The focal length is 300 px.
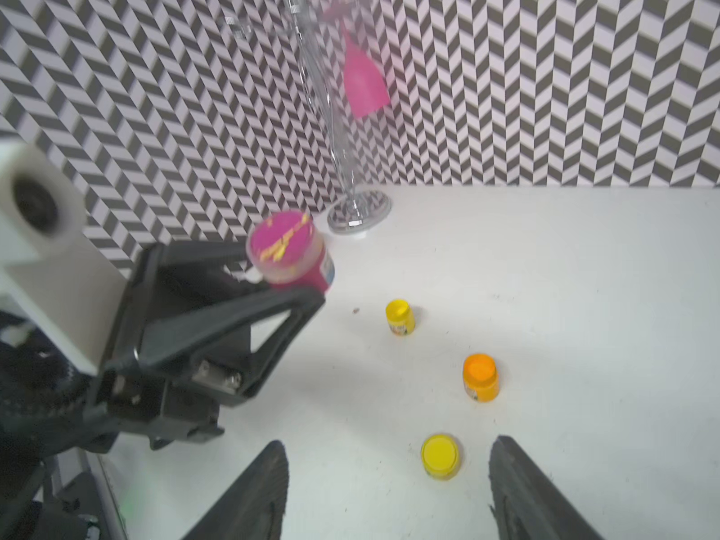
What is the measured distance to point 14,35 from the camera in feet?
1.383

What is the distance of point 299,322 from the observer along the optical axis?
15.6 cm

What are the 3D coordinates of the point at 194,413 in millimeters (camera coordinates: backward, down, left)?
(-157, 70, 86)

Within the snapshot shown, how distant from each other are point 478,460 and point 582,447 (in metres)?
0.083

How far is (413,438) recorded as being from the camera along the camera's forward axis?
280mm

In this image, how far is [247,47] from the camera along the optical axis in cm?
63.3

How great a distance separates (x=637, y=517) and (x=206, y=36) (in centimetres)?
82.6

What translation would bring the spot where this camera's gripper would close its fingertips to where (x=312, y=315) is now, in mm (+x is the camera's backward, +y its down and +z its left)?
(-61, -32, 28)

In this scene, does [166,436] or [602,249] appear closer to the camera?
[166,436]

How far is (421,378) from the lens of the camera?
326mm

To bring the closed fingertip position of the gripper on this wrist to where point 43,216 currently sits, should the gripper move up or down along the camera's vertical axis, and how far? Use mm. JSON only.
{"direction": "up", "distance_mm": 72}

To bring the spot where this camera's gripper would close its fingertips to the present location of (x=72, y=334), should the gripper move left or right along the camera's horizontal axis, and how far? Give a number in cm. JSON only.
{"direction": "left", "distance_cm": 12.4}

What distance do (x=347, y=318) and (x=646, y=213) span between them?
0.455 m

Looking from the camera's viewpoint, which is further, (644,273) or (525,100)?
(525,100)

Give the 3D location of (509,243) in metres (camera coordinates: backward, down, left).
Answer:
(-0.466, -0.038, -0.236)

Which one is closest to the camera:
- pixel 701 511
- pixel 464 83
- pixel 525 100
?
pixel 701 511

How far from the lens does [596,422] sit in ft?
0.799

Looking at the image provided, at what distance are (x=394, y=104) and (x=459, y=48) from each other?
0.170 m

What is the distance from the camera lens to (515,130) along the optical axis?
21.05 inches

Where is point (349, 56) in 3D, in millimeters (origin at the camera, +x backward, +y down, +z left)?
(-612, -392, 18)

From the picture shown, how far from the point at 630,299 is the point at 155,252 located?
0.450m

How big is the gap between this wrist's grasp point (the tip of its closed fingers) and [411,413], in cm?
22.8

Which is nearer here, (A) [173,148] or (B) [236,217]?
(A) [173,148]

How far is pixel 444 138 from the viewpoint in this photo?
24.85 inches

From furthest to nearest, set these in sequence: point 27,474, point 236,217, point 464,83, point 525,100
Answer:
point 236,217 → point 464,83 → point 525,100 → point 27,474

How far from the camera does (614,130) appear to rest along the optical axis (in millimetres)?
446

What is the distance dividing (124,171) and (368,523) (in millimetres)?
594
